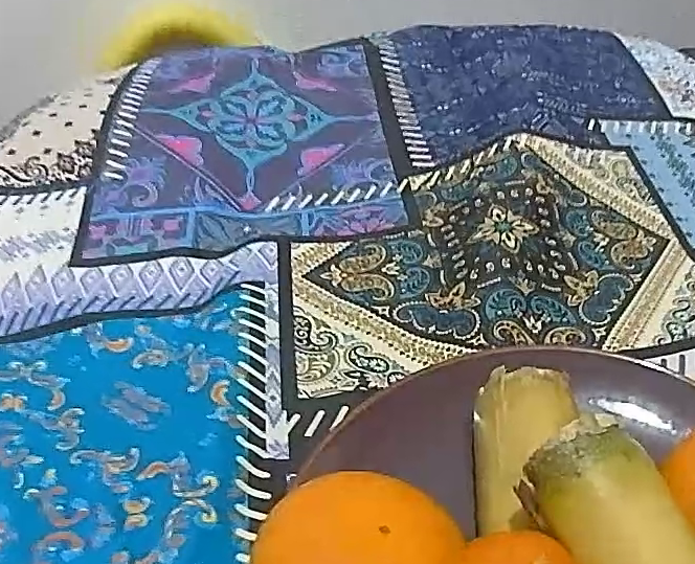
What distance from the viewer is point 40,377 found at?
0.950 ft

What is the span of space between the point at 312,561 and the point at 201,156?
31.2 cm

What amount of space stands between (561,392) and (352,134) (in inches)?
11.54

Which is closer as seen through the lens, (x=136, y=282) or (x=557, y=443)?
(x=557, y=443)

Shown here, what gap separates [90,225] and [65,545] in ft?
0.685

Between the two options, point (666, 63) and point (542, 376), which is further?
point (666, 63)

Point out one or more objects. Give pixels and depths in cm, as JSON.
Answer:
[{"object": "plate", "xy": [397, 431], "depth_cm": 22.4}]

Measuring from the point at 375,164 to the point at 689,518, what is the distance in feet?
1.031

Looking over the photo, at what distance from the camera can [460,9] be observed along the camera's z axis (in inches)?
48.08

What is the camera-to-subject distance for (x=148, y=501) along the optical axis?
216 millimetres

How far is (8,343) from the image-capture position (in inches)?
12.18

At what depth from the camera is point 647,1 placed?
4.130 ft

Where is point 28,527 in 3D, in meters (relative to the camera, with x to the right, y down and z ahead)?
(-0.125, 0.084, 0.211)

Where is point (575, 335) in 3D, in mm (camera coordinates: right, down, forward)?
(105, 23, 286)

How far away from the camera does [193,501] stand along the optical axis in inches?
8.25

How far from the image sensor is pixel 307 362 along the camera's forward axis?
28.4cm

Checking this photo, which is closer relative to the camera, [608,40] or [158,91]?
[158,91]

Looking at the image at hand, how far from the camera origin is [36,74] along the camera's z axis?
1096mm
